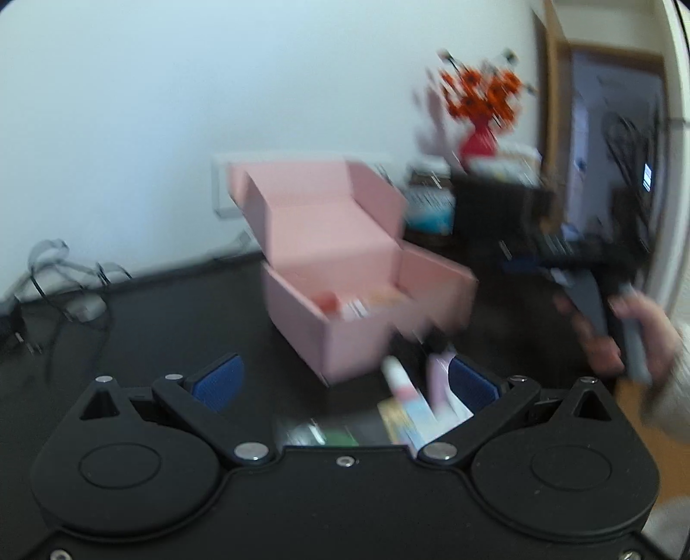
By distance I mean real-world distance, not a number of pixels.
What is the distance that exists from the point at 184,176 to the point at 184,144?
5.2 cm

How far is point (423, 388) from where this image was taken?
0.233 m

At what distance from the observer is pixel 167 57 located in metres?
0.352

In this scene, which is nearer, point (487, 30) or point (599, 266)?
point (599, 266)

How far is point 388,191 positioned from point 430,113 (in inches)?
21.30

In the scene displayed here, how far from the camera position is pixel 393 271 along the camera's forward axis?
0.394 m

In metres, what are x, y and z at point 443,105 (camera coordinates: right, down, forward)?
(0.282, -0.499, 0.794)

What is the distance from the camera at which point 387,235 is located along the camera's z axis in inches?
15.50

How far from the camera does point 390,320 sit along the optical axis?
0.252 m

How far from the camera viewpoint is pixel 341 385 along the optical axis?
23.9cm

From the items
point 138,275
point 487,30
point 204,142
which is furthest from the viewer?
point 487,30

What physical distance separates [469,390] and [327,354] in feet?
0.427

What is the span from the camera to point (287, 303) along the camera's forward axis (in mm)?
263

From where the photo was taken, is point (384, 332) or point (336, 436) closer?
point (336, 436)

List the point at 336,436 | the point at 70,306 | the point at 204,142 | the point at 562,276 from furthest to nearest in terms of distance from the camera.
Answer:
1. the point at 204,142
2. the point at 70,306
3. the point at 562,276
4. the point at 336,436

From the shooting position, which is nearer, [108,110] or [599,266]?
[599,266]

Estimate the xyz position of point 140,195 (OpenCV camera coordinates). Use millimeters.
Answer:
(-309, -128, 405)

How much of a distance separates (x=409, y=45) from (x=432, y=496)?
0.883m

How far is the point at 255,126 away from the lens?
493 mm

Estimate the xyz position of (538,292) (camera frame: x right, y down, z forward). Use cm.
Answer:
(28.6, 1.8, 41.7)

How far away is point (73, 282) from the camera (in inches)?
14.10

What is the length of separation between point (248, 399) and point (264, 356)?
0.184ft

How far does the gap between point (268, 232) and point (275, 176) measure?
0.132 metres
